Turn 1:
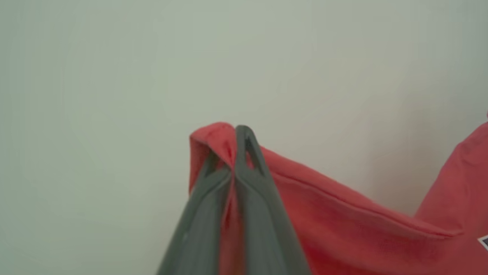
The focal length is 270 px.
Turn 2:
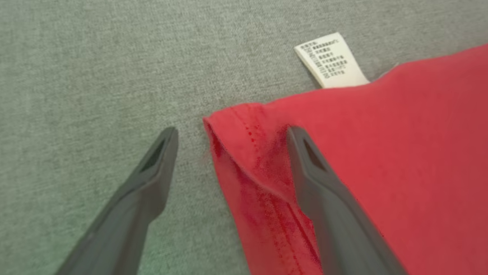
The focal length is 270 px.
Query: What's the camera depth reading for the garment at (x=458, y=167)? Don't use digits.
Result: one hundred twenty-four millimetres
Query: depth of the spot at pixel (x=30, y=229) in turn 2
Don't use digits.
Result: ninety-two millimetres
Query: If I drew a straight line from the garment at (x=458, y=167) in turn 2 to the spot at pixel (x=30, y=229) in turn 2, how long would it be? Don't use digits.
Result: one hundred seventy-six millimetres
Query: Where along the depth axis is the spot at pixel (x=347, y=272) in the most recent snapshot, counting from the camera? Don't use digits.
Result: sixty-three millimetres
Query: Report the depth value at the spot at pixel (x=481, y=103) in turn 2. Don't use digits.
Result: one hundred thirty-four millimetres
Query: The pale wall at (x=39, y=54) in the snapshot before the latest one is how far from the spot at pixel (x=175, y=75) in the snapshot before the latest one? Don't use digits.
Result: one hundred fifty-eight millimetres
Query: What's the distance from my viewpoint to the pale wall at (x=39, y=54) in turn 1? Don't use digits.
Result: two hundred eighty-two millimetres
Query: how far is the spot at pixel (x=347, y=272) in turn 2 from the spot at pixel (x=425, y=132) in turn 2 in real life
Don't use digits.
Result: ninety-two millimetres
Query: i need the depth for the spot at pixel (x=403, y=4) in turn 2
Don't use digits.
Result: one hundred sixty-five millimetres
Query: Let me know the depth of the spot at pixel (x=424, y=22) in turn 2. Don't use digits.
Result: one hundred sixty-three millimetres
